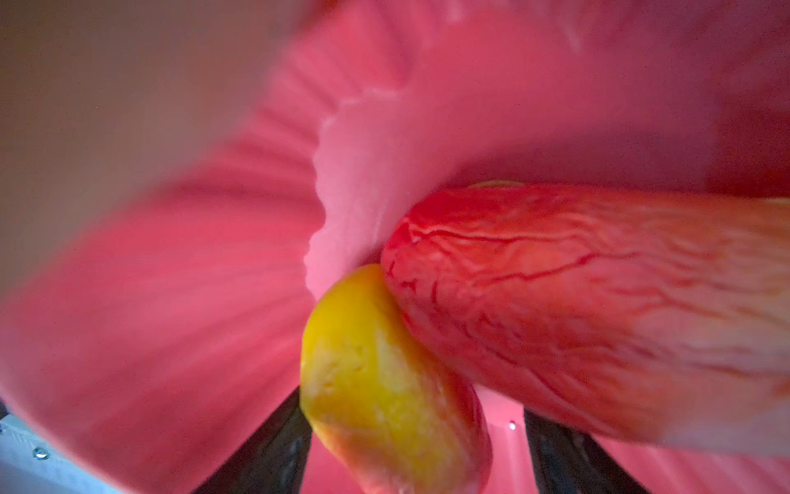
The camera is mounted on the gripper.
I want to know how far the yellow mango is from the camera.
(a) 11.3 centimetres
(b) 7.2 centimetres
Answer:
b
